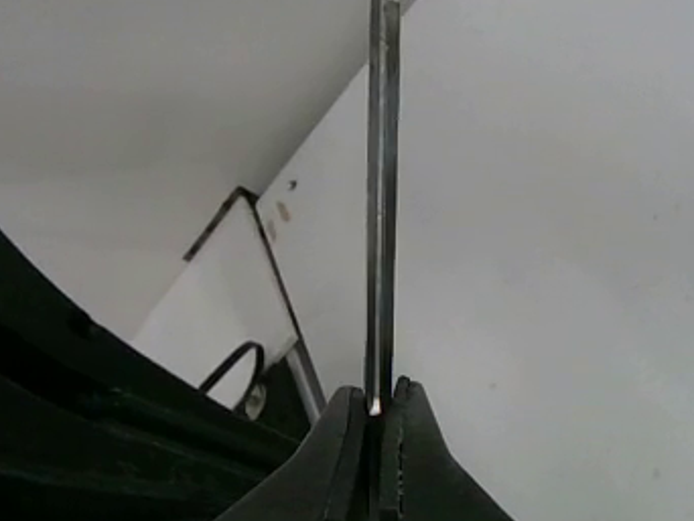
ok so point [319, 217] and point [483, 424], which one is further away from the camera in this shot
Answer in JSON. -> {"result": "point [319, 217]"}
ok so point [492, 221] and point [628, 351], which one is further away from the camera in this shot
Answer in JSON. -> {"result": "point [492, 221]"}
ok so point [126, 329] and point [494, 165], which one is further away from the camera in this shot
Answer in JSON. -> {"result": "point [126, 329]"}
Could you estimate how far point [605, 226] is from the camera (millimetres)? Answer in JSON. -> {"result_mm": 422}
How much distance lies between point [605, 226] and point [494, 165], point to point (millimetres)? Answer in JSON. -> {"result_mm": 105}
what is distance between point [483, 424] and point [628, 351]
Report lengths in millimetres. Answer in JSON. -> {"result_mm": 94}
